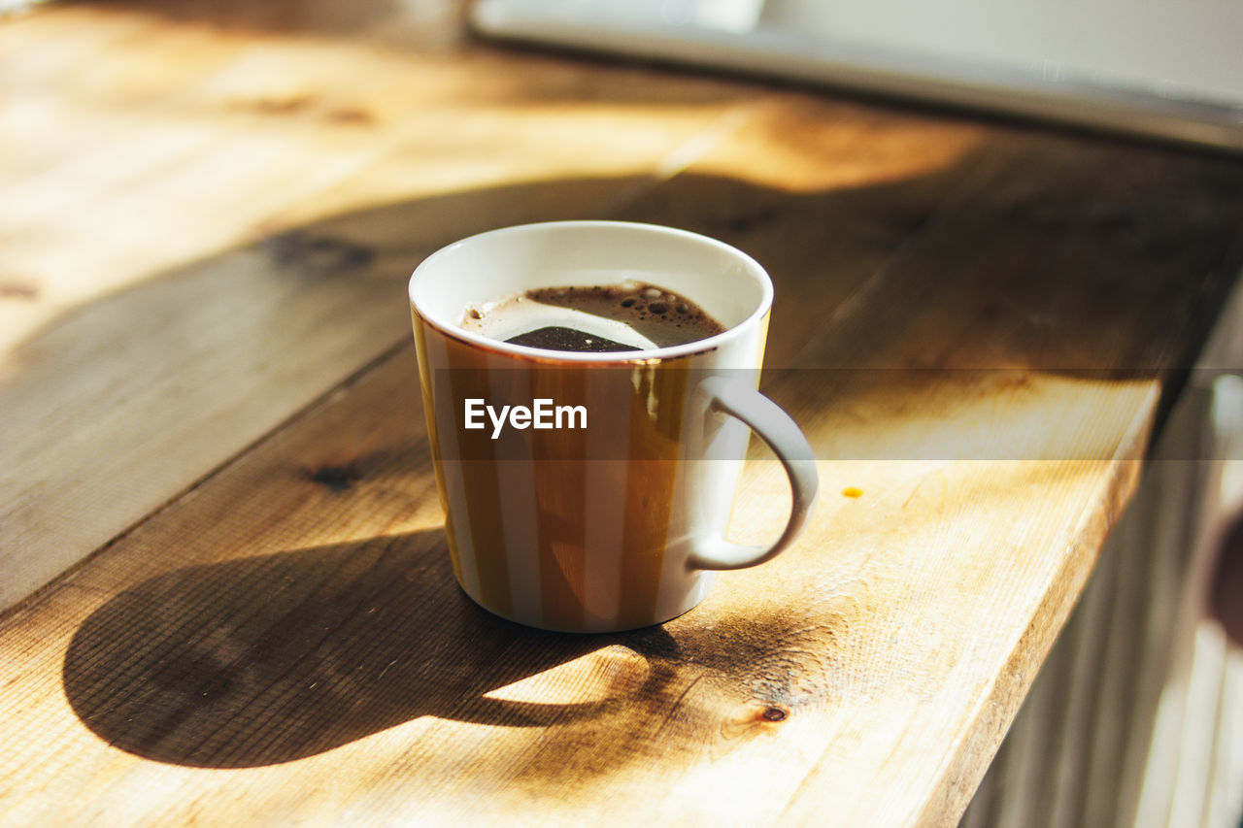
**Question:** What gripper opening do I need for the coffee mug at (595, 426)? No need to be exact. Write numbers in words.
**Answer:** Three inches

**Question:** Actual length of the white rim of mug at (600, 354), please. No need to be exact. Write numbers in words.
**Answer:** Three inches

